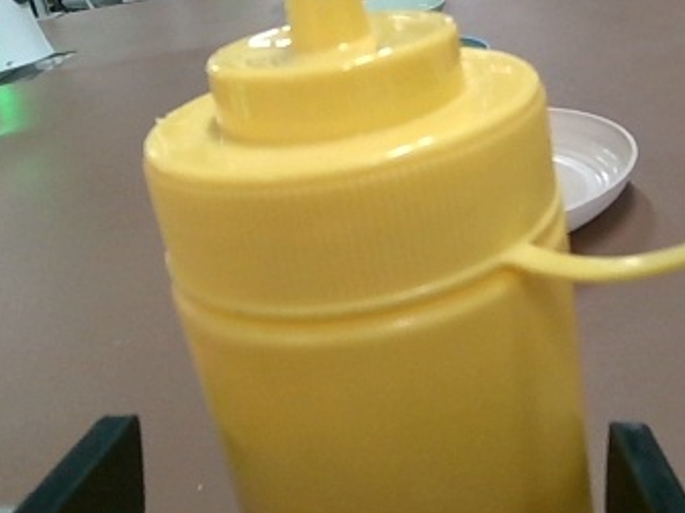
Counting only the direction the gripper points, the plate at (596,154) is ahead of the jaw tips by 32.6 centimeters.
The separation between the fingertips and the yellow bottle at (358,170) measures 9.2 centimeters.
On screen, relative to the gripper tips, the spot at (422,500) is lower.
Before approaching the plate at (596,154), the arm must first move 11.3 centimeters right and 2.1 centimeters up.
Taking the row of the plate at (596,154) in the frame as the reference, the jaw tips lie below it.
